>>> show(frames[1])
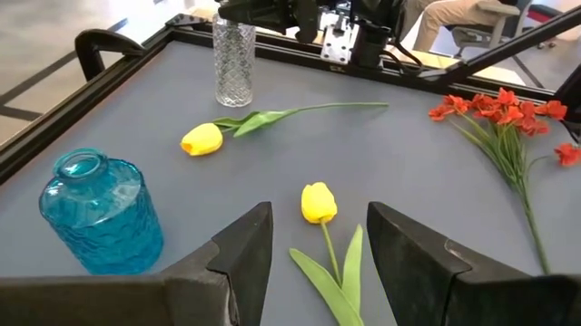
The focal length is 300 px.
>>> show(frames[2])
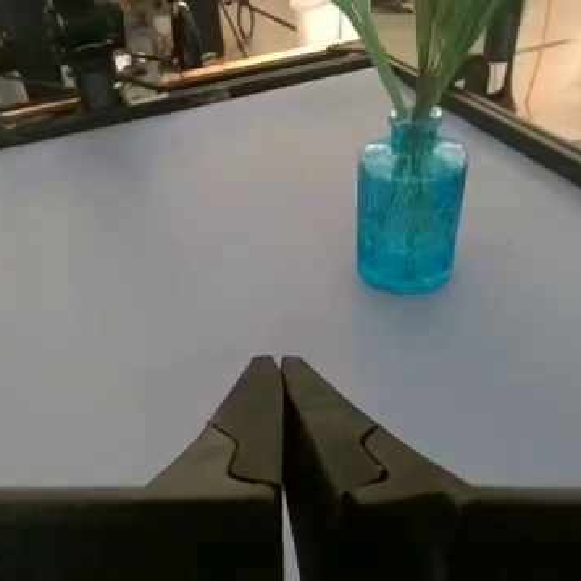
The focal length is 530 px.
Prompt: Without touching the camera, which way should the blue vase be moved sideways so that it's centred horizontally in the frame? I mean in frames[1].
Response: right

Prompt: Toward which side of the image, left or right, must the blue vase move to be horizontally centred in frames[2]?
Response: left

